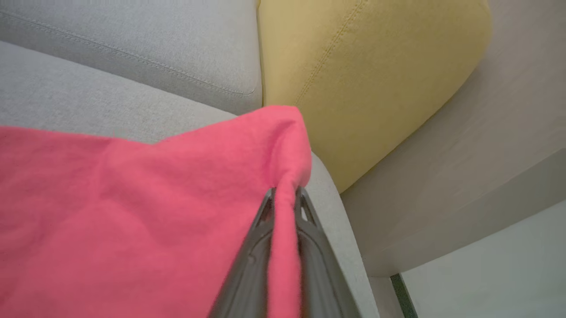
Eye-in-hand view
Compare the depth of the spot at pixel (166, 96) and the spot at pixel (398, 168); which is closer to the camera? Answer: The spot at pixel (166, 96).
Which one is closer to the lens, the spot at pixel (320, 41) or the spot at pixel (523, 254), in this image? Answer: The spot at pixel (320, 41).
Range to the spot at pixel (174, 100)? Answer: 27.9 cm.
